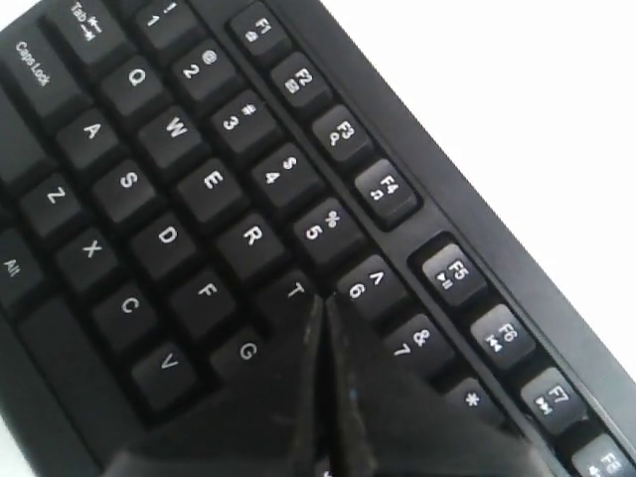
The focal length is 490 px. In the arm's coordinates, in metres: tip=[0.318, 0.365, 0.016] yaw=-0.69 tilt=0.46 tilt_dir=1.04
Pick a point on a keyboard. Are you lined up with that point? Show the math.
Keyboard: at (213, 166)
Where the gripper would land: (324, 351)
Gap right in the image ≈ -0.032 m
Gap up in the image ≈ 0.049 m
Image right, in the arm's axes = (cos(yaw), sin(yaw)) = (cos(-0.69), sin(-0.69)) = (0.771, -0.637)
Image up, in the arm's axes = (-sin(yaw), cos(yaw)) = (0.637, 0.771)
Move = gap right · image right + gap up · image up = -0.032 · (0.771, -0.637) + 0.049 · (0.637, 0.771) = (0.007, 0.058) m
Goal = tip + move = (0.318, 0.365) + (0.007, 0.058) = (0.325, 0.423) m
Length of the move = √(0.007² + 0.058²) = 0.058 m
Lined up (within 0.02 m)? 0.058 ≥ 0.02, so no
